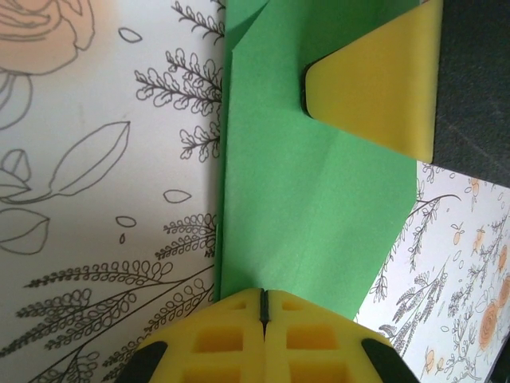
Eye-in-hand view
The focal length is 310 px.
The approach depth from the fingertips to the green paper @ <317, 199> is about 2.3cm.
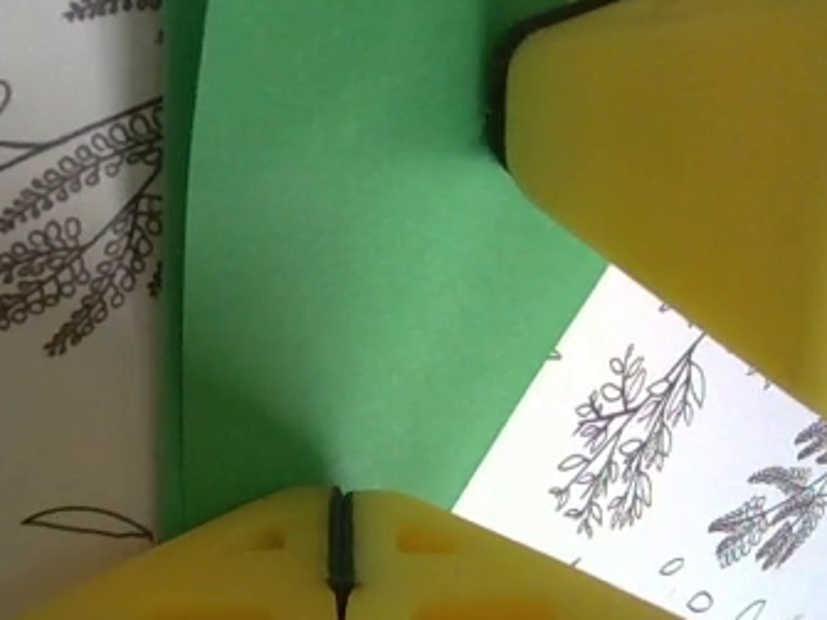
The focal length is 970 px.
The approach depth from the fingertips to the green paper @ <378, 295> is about 0.8cm.
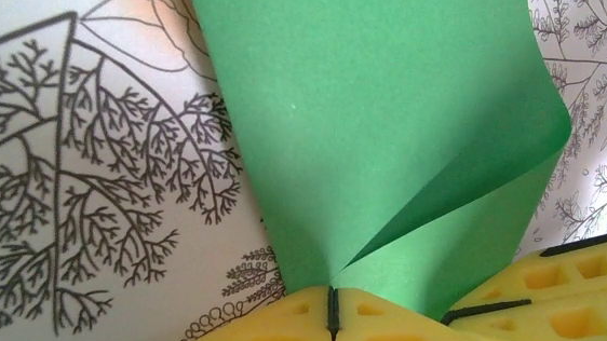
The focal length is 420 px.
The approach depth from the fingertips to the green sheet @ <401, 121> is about 2.1cm.
